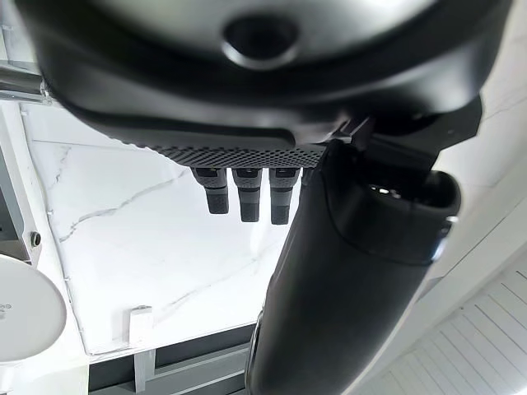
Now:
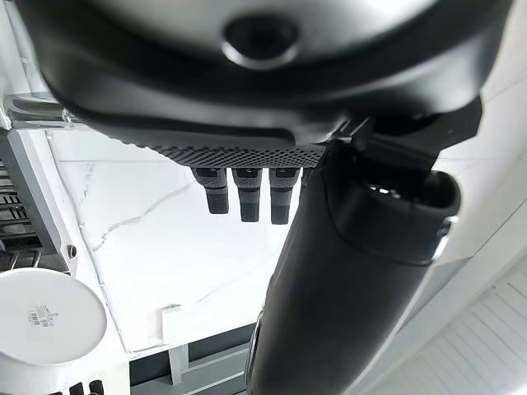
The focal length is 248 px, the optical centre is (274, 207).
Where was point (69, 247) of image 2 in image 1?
[33, 234]
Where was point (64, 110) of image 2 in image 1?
[43, 85]
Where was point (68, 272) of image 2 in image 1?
[29, 262]
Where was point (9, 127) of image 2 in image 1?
out of view
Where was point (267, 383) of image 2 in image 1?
on the gripper
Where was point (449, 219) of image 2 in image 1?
on the gripper
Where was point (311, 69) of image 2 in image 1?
on the gripper
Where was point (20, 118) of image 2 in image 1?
out of view
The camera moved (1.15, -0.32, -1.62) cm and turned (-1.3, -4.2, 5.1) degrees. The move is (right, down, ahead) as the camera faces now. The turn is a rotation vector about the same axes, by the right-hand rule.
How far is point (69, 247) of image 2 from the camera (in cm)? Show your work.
In image 1: (33, 234)
Lens distortion: small
With the camera's turn undone = (33, 234) rotated by (1.3, 4.2, -5.1) degrees = (69, 246)
Parallax in y = 246 - 247 = -1 px, too small to triangulate
Depth: about 46.6 cm
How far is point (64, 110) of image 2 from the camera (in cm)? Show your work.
In image 1: (43, 85)
Lens distortion: small
With the camera's turn undone = (43, 85) rotated by (1.3, 4.2, -5.1) degrees = (63, 105)
Parallax in y = 105 - 110 = -5 px, too small to triangulate
Depth: about 34.7 cm
